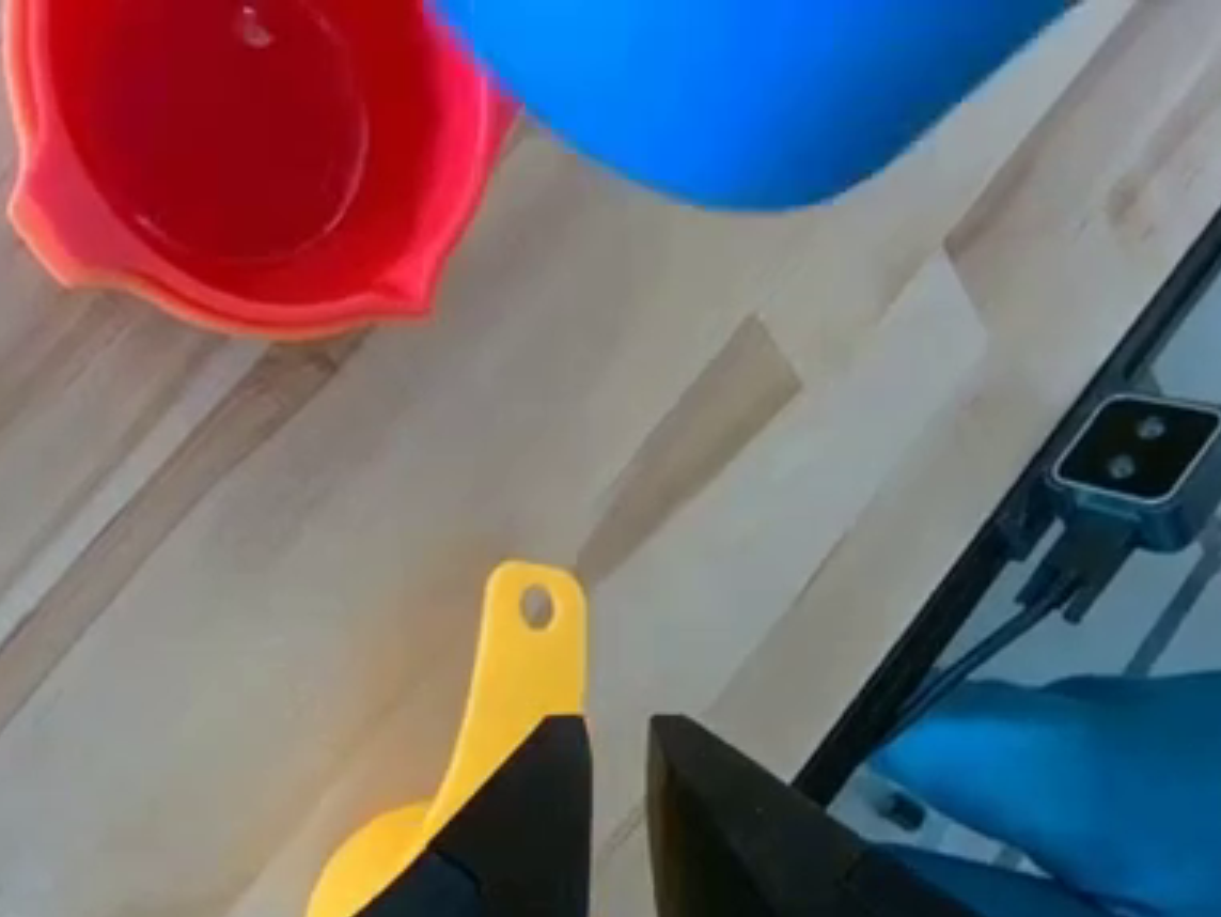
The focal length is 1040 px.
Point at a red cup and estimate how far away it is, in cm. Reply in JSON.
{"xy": [257, 133], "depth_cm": 21.8}
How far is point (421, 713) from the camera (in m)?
0.283
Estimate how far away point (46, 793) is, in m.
0.241
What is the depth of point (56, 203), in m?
0.164
